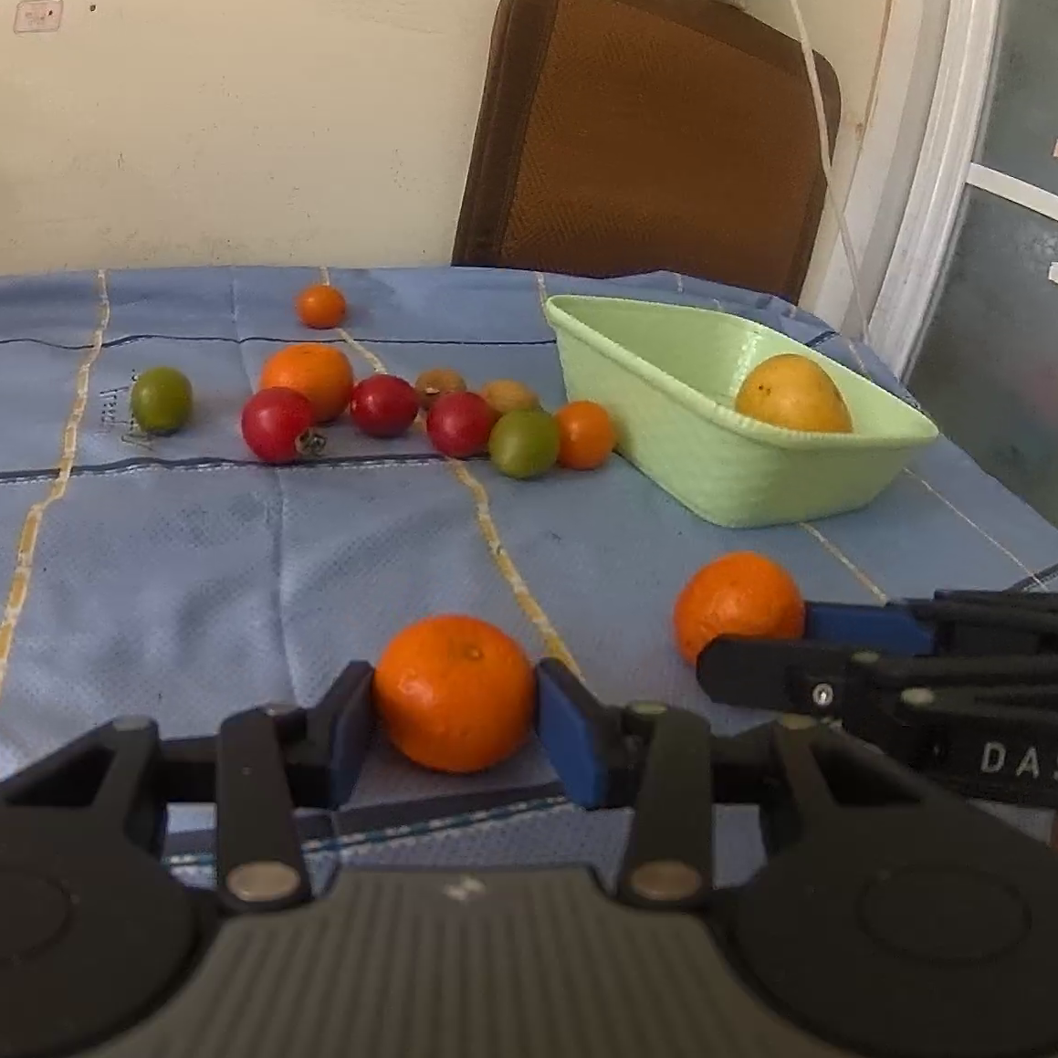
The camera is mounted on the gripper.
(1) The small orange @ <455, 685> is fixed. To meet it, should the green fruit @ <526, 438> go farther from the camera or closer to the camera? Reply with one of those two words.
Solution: closer
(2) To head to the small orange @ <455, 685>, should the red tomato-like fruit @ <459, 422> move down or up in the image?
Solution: down
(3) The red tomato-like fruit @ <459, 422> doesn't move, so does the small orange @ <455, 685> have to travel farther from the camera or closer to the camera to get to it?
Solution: farther
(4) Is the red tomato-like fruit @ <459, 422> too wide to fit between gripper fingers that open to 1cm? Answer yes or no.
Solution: yes
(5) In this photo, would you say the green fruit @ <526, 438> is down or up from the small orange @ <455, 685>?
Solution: up
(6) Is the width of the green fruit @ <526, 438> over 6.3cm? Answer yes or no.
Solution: no
